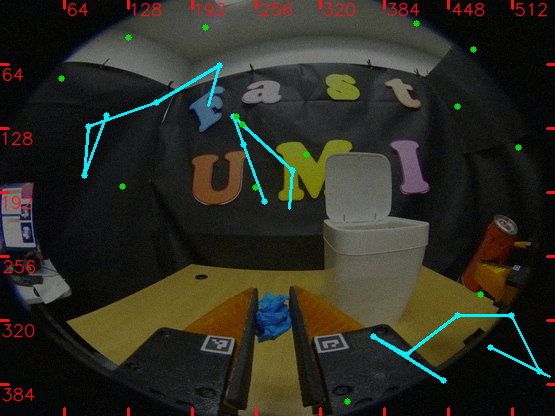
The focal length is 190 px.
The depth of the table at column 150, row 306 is 34.7 centimeters.
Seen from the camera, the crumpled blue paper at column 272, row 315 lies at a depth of 11.5 centimeters.
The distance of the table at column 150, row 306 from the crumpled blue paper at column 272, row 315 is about 46.6 centimeters.
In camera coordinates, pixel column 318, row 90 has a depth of 77.0 centimeters.
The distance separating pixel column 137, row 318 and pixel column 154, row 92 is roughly 121.9 centimeters.
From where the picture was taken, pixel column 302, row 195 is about 76.4 centimeters away.
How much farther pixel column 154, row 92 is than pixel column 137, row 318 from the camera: 41.5 centimeters.
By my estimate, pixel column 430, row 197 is 66.7 centimeters from the camera.
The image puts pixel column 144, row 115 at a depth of 68.2 centimeters.
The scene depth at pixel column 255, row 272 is 70.1 centimeters.
